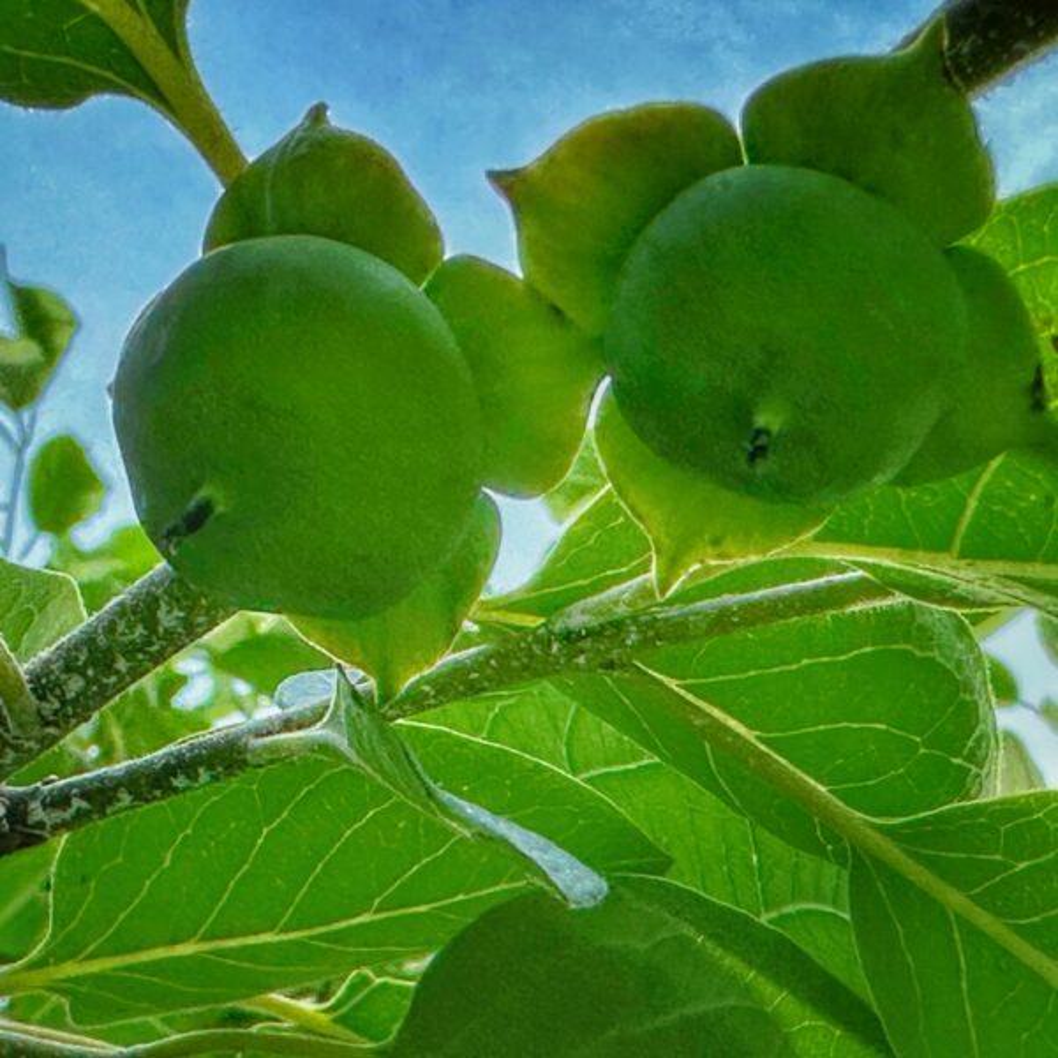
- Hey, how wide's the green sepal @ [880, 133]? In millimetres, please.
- around 25 millimetres
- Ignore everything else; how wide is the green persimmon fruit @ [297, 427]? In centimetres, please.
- around 3.8 centimetres
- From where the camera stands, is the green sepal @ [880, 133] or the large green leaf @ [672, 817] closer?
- the green sepal
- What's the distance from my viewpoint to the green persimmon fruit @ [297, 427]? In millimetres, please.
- around 276 millimetres
